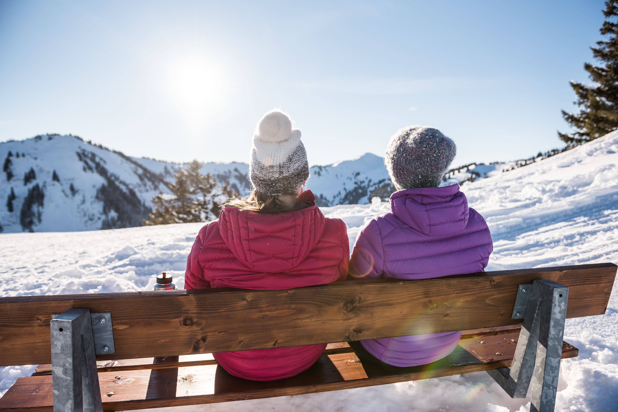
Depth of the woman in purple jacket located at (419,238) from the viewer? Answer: Somewhere near 44.5 inches.
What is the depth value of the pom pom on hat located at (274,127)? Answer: About 43.6 inches from the camera.
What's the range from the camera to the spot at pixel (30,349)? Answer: 34.5 inches.
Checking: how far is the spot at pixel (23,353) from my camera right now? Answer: It's roughly 34.5 inches from the lens.
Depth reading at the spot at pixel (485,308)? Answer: The spot at pixel (485,308) sits about 43.0 inches away.
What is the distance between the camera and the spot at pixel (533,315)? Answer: I'd say 43.7 inches.
